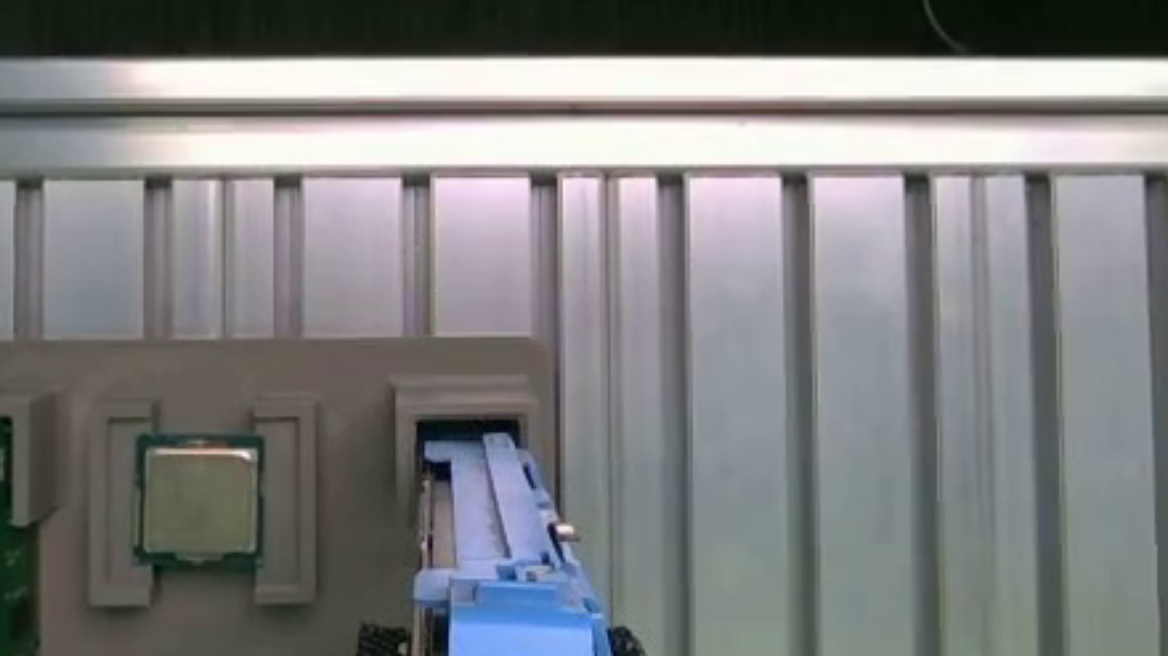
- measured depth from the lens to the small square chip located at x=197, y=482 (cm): 29.8
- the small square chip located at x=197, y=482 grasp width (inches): 1.4
